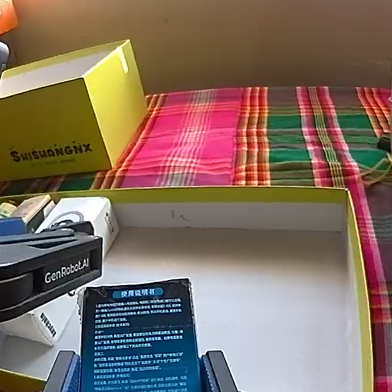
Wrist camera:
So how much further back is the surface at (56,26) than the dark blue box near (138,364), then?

0.524 meters

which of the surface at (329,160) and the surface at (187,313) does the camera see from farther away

the surface at (329,160)

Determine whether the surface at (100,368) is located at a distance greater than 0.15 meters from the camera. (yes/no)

no

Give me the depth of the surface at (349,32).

0.517 meters

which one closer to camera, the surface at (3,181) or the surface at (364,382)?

the surface at (364,382)

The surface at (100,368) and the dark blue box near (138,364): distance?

0.011 meters

